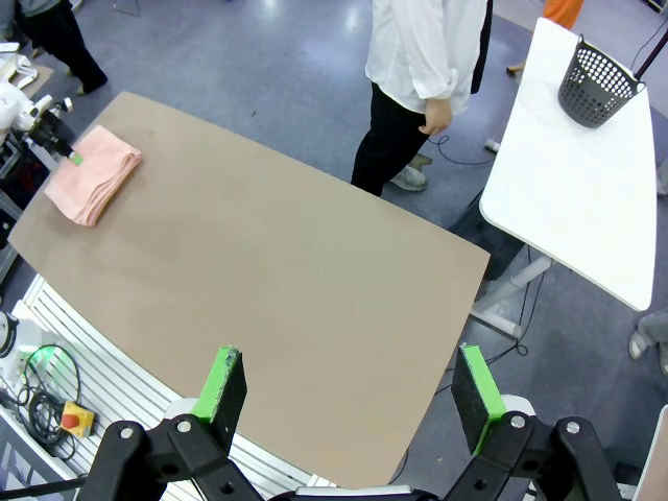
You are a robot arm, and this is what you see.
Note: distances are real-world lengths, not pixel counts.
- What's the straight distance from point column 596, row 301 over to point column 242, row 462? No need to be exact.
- 190 centimetres
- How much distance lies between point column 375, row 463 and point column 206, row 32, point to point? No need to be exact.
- 292 centimetres
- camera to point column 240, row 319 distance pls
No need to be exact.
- 76 centimetres
